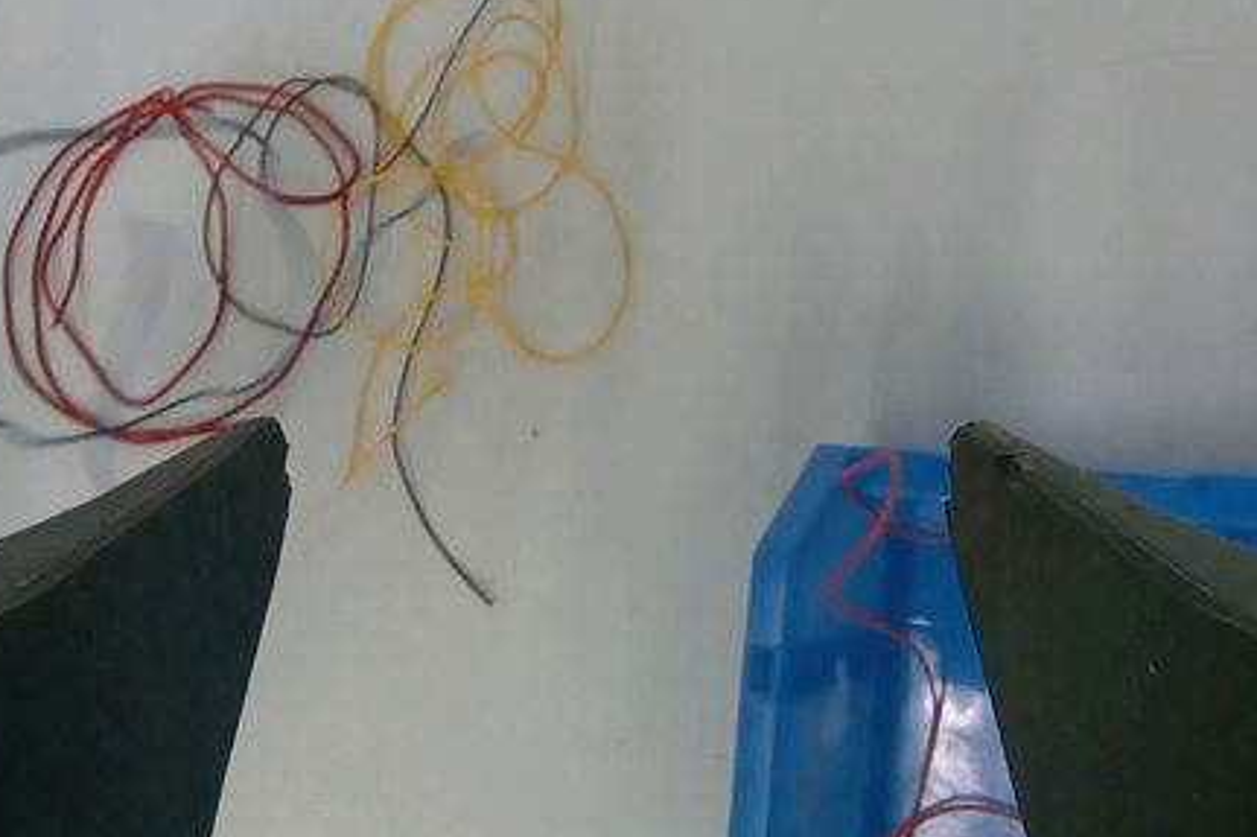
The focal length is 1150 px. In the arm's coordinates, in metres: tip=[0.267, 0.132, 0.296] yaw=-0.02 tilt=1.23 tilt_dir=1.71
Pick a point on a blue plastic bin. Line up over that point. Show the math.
Blue plastic bin: pixel (832, 698)
Where the gripper would land: (964, 577)
Offset right in the picture ~ -0.032 m
Offset up in the picture ~ -0.039 m
Picture right, in the arm's axes = (cos(yaw), sin(yaw)) = (cos(-0.02), sin(-0.02)) = (1.000, -0.020)
Picture up, in the arm's axes = (-sin(yaw), cos(yaw)) = (0.020, 1.000)
Move = offset right * picture right + offset up * picture up = -0.032 * (1.000, -0.020) + (-0.039) * (0.020, 1.000) = (-0.033, -0.038) m
New position = tip + move = (0.267, 0.132) + (-0.033, -0.038) = (0.234, 0.094) m
Distance to move = sqrt((-0.033)**2 + (-0.038)**2) = 0.050 m
Already lined up (within 0.02 m)? 0.050 >= 0.02, so no
